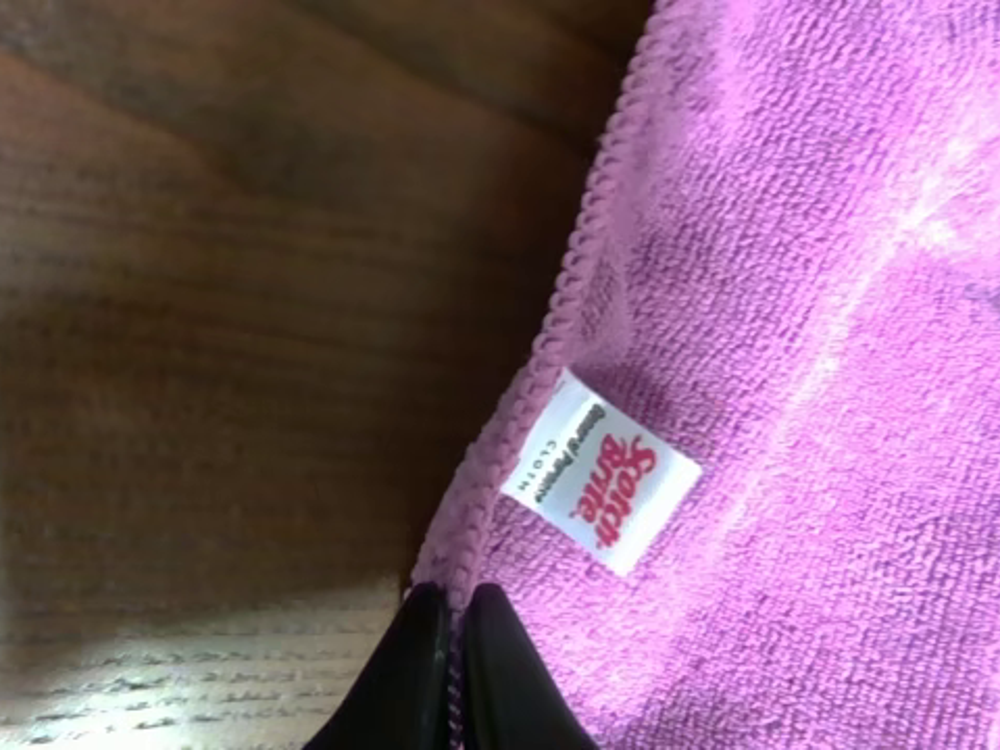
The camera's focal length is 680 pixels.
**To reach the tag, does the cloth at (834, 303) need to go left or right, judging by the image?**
left

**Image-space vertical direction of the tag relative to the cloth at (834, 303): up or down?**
down

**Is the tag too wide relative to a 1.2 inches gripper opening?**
no

